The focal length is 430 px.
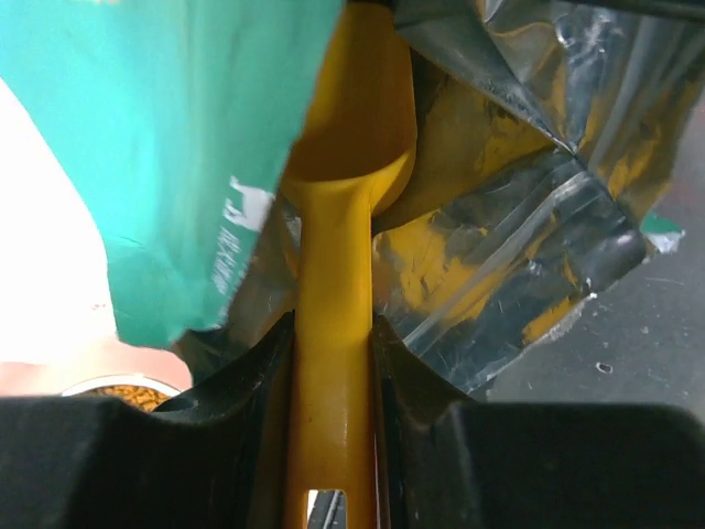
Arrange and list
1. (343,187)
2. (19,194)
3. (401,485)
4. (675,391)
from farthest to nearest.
(675,391), (19,194), (343,187), (401,485)

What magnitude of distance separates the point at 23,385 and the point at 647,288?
1.971ft

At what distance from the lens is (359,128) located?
0.491ft

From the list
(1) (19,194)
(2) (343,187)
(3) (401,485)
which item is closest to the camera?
(3) (401,485)

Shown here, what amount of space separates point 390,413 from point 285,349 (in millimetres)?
40

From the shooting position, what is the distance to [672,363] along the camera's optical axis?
1.666ft

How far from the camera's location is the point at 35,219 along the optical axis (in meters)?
0.322

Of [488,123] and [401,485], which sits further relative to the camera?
[488,123]

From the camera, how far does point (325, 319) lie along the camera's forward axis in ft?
0.405

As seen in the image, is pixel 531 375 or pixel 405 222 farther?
pixel 531 375

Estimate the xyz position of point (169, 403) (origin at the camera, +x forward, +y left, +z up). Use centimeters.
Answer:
(7.4, 3.2, -2.3)

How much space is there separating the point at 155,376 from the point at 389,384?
0.285 m

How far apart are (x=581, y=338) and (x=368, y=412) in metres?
0.438

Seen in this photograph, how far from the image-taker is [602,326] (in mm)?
475

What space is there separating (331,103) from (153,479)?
13.2 centimetres

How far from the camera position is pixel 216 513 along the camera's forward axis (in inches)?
2.55

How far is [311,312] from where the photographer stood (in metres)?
0.126

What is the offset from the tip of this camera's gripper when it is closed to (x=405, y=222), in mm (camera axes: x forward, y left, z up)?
(9, -25, 36)

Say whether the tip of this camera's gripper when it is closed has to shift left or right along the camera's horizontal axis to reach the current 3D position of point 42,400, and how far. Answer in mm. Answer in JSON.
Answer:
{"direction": "left", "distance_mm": 19}

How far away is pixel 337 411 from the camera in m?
0.109

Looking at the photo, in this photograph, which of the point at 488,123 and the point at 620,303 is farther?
the point at 620,303

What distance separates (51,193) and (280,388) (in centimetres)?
31.6

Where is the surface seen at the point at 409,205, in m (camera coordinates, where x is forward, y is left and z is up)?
(0.160, -0.020, 0.024)

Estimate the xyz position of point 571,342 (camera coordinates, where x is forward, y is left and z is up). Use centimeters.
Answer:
(47.0, -23.7, -7.9)

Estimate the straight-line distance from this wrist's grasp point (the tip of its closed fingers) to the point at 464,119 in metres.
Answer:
0.085

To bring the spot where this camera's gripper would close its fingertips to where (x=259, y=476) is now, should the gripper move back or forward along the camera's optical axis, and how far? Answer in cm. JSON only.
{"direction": "back", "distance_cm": 6.7}

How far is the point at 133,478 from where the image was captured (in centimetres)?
4.4
